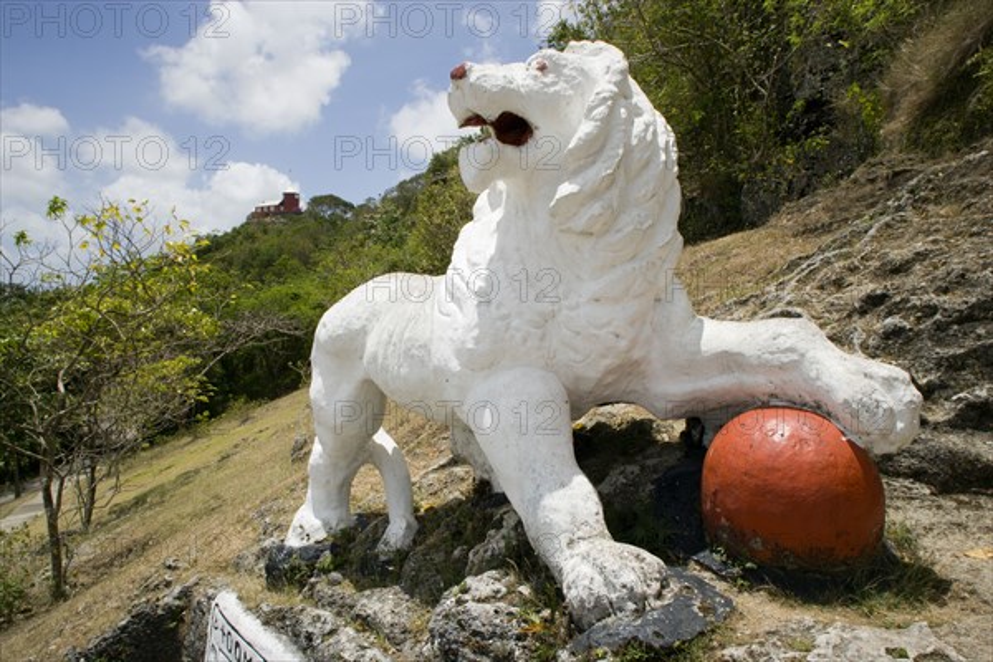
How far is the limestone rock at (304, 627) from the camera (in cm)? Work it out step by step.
Endpoints: (258, 608), (316, 652)
Real span ≈ 33.7 cm
Apparent span = √((316 − 258)² + (652 − 608)²) = 73 px
Focal length ≈ 720 px
Depth = focal length × real span / apparent span = 720 × 33.7 / 73 = 332.4 cm
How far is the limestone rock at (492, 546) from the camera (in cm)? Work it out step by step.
Endpoints: (515, 512), (466, 576)
Real span ≈ 34.3 cm
Apparent span = √((515 − 466)² + (576 − 512)²) = 81 px
Depth = focal length × real span / apparent span = 720 × 34.3 / 81 = 304.9 cm
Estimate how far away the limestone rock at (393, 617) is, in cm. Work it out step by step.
Endpoints: (359, 592), (417, 635)
Real span ≈ 31.4 cm
Apparent span = √((417 − 359)² + (635 − 592)²) = 72 px
Depth = focal length × real span / apparent span = 720 × 31.4 / 72 = 314.0 cm
